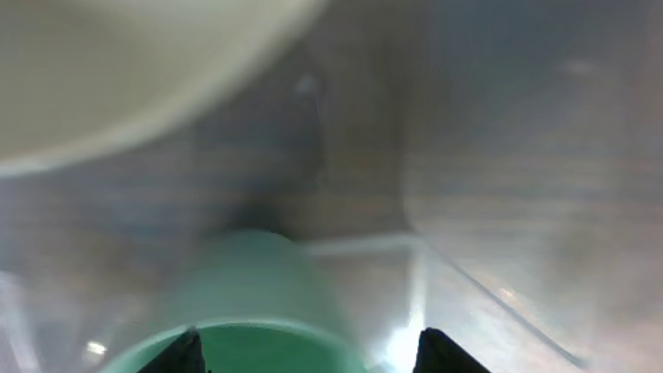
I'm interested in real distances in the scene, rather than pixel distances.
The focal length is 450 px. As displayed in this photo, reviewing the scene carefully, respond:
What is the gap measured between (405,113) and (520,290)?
0.105 metres

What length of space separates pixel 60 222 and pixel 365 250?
0.416 feet

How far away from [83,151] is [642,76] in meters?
0.215

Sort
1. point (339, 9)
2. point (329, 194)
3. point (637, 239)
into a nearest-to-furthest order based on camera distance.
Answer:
point (339, 9) < point (329, 194) < point (637, 239)

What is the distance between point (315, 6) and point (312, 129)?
1.81 inches

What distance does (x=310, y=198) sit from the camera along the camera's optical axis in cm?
18.9

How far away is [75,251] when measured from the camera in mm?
180

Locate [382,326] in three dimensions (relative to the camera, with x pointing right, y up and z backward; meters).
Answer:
(0.024, -0.066, -0.212)

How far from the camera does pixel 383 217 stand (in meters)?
0.196

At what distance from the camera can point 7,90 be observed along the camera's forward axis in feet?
0.381

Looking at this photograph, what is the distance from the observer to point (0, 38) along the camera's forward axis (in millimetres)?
136

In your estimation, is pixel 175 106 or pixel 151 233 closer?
pixel 175 106

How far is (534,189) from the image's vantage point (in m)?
0.203

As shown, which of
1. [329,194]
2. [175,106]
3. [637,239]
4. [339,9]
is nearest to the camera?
[175,106]

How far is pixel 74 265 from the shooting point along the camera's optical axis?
182mm

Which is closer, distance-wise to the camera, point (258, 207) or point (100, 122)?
point (100, 122)

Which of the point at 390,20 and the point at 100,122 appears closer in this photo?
the point at 100,122

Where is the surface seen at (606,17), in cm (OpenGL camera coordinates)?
(11.1, 6.8, -18.6)

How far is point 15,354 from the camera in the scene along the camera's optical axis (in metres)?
0.189

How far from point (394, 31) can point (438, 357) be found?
5.15 inches

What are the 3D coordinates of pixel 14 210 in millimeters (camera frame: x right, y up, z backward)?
(-125, -9, -172)

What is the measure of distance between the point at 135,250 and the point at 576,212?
0.196 m

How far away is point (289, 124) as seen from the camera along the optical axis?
17.9 cm
